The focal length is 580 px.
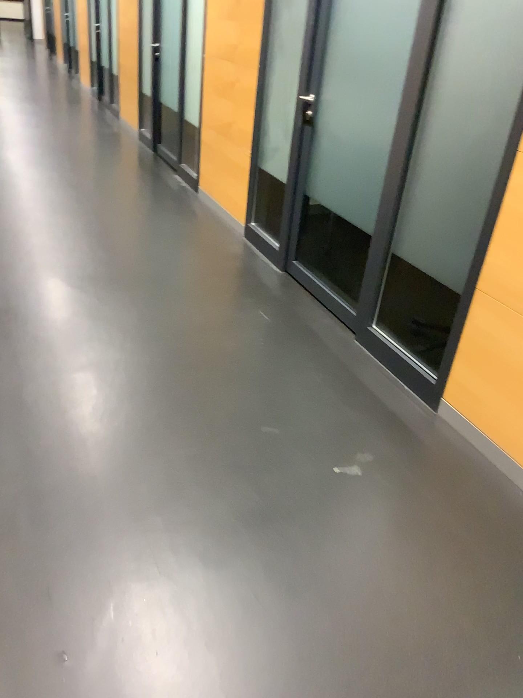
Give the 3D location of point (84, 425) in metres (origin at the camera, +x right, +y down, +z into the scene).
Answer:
(-0.65, 0.31, 2.15)

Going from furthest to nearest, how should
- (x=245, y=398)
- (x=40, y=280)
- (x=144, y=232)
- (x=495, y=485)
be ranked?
1. (x=144, y=232)
2. (x=40, y=280)
3. (x=245, y=398)
4. (x=495, y=485)

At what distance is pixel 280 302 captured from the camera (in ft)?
10.8

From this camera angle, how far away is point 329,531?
1829mm

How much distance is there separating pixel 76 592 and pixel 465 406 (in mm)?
1590

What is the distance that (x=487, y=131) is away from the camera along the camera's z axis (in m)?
2.07

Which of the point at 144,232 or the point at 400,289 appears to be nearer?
the point at 400,289

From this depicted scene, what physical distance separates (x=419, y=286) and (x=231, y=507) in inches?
89.5

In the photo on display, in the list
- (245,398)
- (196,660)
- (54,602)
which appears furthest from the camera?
(245,398)

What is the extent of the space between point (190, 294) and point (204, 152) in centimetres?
170

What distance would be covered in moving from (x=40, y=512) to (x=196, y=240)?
2560mm

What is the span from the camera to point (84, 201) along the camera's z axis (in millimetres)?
4414

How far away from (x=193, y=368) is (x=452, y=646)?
1.49m

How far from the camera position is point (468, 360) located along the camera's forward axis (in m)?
2.29

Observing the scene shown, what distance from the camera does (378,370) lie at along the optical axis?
270cm

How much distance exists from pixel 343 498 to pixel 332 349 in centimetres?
103

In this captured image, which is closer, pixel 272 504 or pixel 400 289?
pixel 272 504

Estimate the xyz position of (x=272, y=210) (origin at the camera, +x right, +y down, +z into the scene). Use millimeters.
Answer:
(83, -909, 4012)

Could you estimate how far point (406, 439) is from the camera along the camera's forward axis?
2309 mm

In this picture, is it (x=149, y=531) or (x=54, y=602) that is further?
(x=149, y=531)

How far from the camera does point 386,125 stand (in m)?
2.72

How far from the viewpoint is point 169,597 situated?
1.57 meters

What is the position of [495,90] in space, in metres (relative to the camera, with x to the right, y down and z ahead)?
(0.82, -0.87, 2.02)
